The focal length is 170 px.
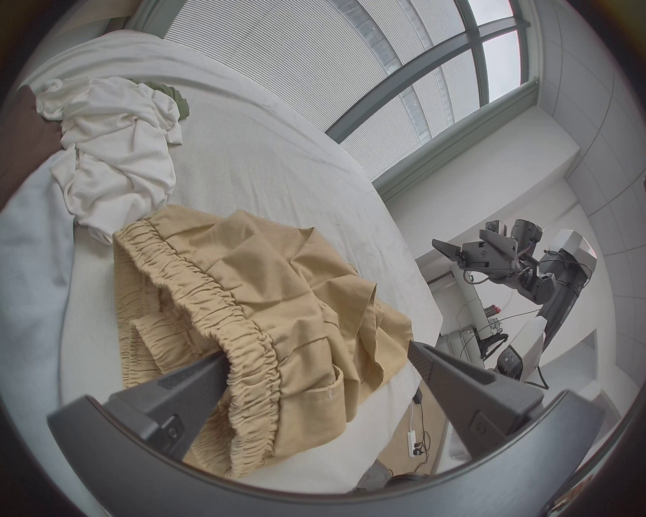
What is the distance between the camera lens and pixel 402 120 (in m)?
1.161

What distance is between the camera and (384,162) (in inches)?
60.98

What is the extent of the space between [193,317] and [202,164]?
23.4 centimetres

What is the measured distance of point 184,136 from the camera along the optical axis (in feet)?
0.627

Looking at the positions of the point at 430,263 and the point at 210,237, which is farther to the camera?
the point at 430,263

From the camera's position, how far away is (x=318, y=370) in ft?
0.291

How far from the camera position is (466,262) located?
0.250m

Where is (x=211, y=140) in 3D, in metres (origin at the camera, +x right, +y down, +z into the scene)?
(-0.190, -0.202, 0.230)

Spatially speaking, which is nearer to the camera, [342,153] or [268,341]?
[268,341]

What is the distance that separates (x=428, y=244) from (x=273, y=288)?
2.022 m

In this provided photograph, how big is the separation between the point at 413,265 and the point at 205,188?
39.34 inches

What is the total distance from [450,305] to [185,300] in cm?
285.3

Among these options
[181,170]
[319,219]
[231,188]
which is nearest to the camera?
[181,170]

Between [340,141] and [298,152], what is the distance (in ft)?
3.266

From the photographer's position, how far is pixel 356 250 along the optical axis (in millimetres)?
421

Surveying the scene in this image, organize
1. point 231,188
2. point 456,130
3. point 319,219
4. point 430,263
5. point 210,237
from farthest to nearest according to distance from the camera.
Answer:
point 430,263 → point 456,130 → point 319,219 → point 231,188 → point 210,237

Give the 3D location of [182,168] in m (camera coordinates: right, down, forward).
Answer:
(-0.183, -0.118, 0.173)

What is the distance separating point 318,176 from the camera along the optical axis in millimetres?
487

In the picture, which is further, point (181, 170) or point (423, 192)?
point (423, 192)

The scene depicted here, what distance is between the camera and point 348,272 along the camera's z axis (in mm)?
240

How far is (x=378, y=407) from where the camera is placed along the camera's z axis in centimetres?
21.6

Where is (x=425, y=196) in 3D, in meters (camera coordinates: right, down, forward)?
(1.163, -0.706, 1.737)

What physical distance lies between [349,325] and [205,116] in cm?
44.8
